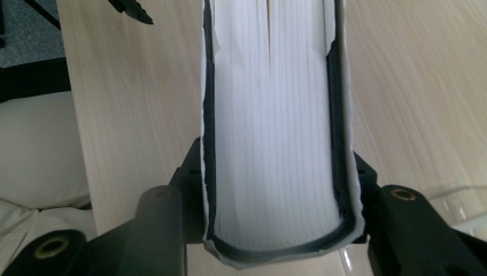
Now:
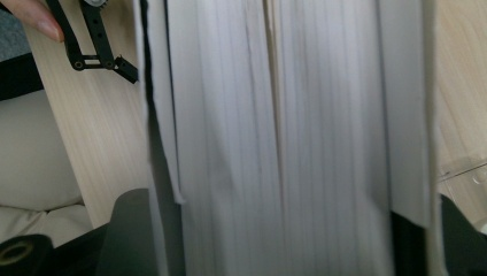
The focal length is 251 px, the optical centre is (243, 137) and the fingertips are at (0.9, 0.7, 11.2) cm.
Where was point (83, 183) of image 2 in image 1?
[92, 178]
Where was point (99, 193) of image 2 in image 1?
[107, 191]
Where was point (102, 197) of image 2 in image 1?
[110, 195]
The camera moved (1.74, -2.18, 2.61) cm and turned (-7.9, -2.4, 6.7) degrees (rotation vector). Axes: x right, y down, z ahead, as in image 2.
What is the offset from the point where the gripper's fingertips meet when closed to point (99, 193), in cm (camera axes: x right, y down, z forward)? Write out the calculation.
Same point in image 1: (107, 191)
Lens distortion: small
With the camera's turn undone = (107, 191) rotated by (7.9, 2.4, -6.7) degrees = (128, 169)
Parallax in x = 128 - 99 = 29 px
Pixels from centre = 128 - 243 = -115 px
Depth = (focal length · move right - pixels from centre · move ahead) / parallax = (251 · 1.74 - (-115) · 2.61) / 29 = (436.74 - (-300.15)) / 29 = 736.89 / 29 = 25.4 cm
Right of the camera = (x - centre x) · depth / focal length = (99 - 243) · 25.4 / 251 = -14.6 cm
Down from the camera = (y - centre y) · depth / focal length = (193 - 137) · 25.4 / 251 = 5.7 cm
From the fingertips = (right, down, depth) - fingertips = (-14.6, 5.7, 25.4) - (0.9, 0.7, 11.2) = (-15.5, 5.0, 14.2) cm
Between the fingers? no
